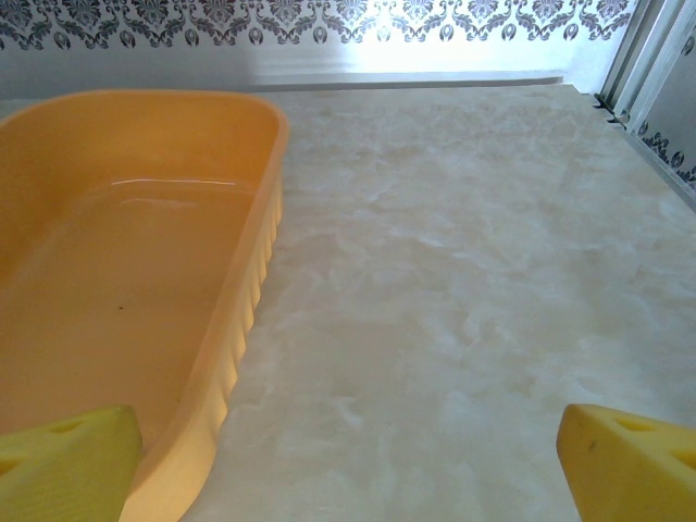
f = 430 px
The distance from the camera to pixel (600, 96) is 44.2cm.
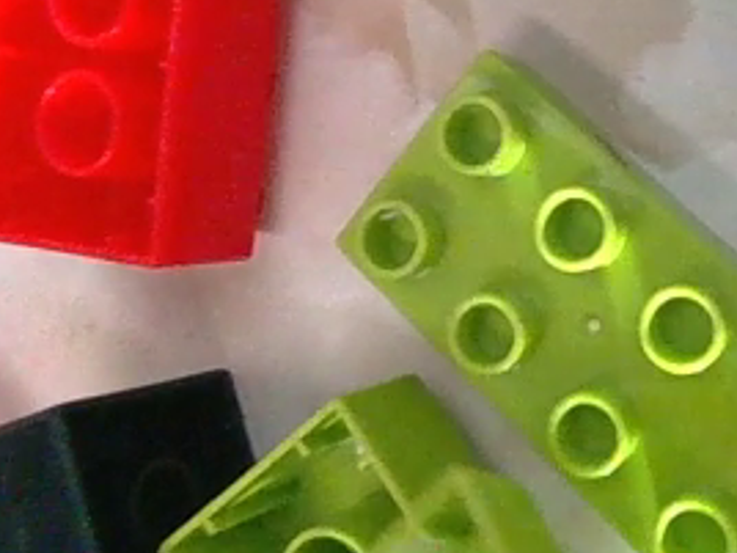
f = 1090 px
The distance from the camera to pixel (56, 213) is 14.3cm.
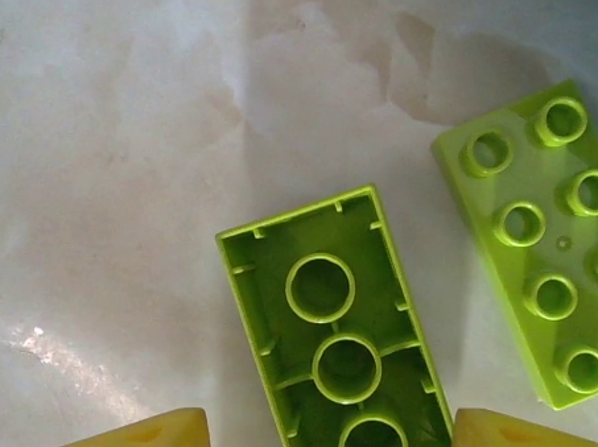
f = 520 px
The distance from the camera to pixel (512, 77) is 11.7cm.
